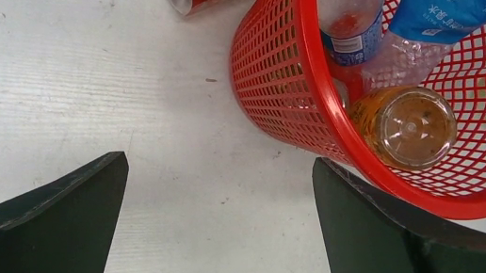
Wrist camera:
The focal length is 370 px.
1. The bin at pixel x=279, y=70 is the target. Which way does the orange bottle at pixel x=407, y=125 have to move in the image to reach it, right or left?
left
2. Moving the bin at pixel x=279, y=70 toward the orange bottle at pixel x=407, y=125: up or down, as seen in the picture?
down
